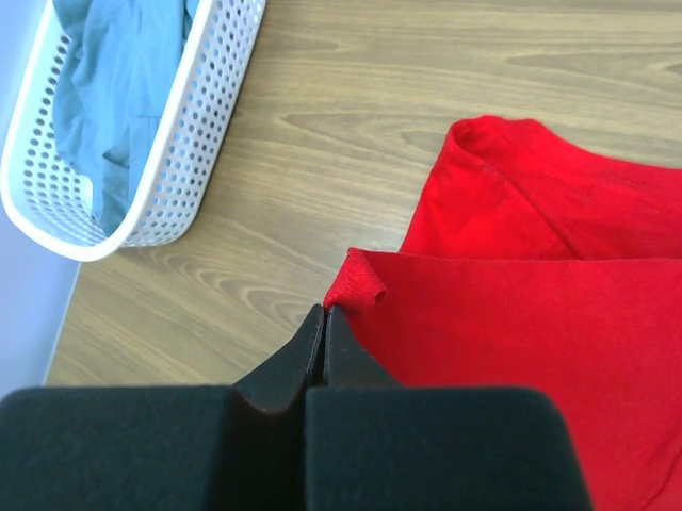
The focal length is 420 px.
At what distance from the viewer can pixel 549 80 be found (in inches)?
11.44

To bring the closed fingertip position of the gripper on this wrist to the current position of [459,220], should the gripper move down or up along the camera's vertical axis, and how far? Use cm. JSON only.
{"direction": "up", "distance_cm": 4.6}

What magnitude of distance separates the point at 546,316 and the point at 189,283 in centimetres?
32.5

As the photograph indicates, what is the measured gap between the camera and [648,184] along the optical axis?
0.832 ft

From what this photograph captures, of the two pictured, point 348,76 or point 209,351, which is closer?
point 348,76

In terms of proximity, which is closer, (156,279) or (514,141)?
(514,141)

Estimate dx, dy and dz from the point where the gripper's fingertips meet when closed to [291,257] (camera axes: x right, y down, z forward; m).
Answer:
(-0.040, -0.020, 0.221)

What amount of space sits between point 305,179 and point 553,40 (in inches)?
8.51

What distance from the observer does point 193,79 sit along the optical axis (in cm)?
34.3

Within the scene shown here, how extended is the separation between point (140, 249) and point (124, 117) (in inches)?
5.49

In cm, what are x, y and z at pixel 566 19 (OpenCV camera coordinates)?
(15.6, -16.7, 29.0)

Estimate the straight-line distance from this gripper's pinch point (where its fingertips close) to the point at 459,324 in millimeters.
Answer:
173

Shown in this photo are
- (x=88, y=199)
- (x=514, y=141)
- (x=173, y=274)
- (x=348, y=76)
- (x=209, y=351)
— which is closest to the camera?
(x=514, y=141)

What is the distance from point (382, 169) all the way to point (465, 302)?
12.5 cm

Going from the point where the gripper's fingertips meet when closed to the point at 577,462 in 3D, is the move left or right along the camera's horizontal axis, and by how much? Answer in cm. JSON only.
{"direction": "right", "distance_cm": 2.4}

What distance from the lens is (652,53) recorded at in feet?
0.870

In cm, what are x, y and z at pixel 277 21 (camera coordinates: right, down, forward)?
(-6.5, -23.1, 40.6)

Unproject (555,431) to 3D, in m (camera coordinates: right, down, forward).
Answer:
(0.016, 0.013, 0.032)

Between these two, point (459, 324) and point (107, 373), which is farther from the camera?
point (107, 373)

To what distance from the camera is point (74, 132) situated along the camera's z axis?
0.453m

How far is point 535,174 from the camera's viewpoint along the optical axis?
28.3 cm

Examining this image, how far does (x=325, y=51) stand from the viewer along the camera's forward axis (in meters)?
0.377

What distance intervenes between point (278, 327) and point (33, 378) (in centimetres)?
40.7

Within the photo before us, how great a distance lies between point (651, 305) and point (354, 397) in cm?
27.5

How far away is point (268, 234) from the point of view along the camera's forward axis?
15.12 inches

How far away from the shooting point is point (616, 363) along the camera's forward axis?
24.8 cm

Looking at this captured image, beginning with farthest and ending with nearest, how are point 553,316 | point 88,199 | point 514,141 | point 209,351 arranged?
point 88,199, point 209,351, point 514,141, point 553,316
